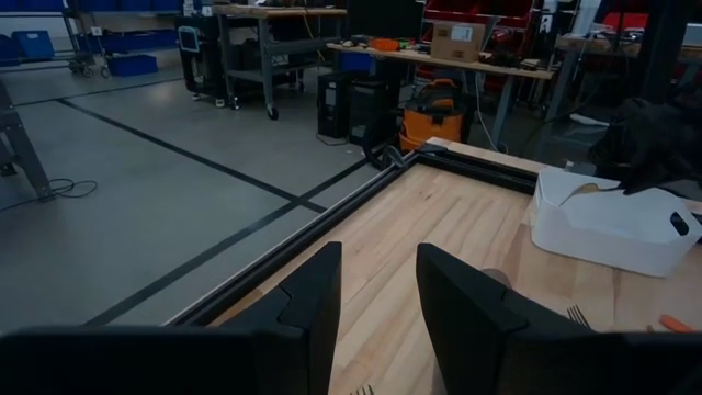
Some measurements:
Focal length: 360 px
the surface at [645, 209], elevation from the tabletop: 6.6 centimetres
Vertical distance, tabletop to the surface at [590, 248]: 3.1 centimetres
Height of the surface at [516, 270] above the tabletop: 0.0 centimetres
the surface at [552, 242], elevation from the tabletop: 2.8 centimetres
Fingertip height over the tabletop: 25.7 centimetres
